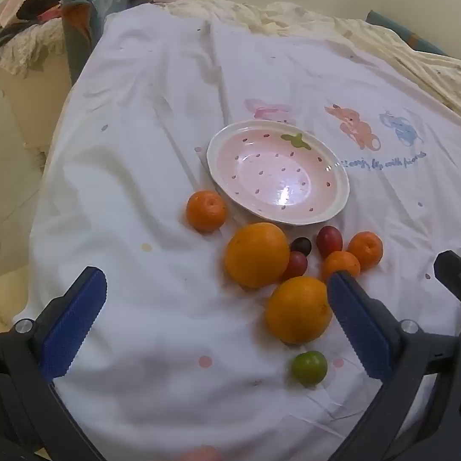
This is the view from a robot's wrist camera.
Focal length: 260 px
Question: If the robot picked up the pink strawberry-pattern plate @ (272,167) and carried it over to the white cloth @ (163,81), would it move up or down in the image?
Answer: up

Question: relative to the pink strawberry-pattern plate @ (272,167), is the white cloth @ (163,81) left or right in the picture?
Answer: left

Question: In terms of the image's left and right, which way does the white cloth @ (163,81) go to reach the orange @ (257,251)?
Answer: right

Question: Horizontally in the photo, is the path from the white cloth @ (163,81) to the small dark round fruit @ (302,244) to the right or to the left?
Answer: right

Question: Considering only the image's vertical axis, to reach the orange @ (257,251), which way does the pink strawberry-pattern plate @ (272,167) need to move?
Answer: down

